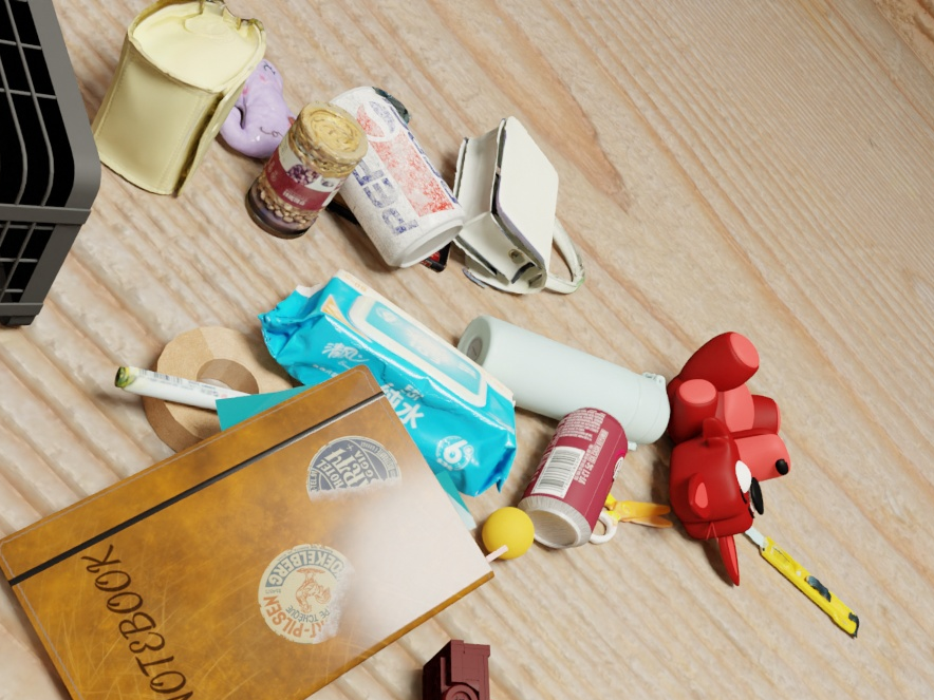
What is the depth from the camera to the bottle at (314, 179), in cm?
75.7
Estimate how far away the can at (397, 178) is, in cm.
80.8
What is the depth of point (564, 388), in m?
0.831
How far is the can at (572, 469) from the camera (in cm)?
80.1
